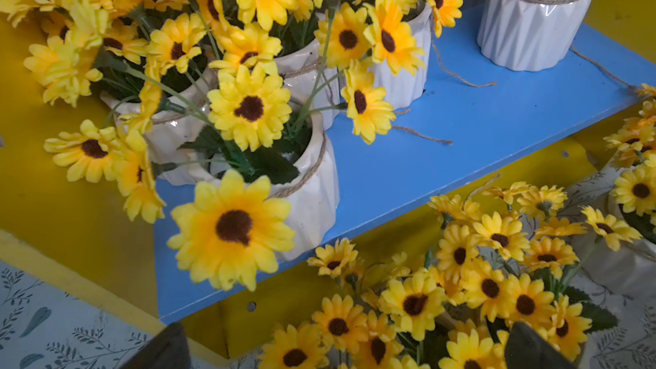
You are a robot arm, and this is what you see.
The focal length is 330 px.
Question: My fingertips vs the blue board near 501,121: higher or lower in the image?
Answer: In the image, the fingertips appear lower than the blue board near 501,121.

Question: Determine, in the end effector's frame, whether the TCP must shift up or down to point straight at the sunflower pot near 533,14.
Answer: Move the gripper up.

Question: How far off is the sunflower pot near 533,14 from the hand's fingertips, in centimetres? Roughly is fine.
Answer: Around 31cm, I'd say.

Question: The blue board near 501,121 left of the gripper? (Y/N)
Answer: N.

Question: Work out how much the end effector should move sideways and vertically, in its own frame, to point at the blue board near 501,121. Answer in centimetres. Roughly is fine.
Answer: It's 14cm to the right and 2cm down.

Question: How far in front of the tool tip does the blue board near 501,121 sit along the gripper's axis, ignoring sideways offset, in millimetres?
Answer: 215mm or so.

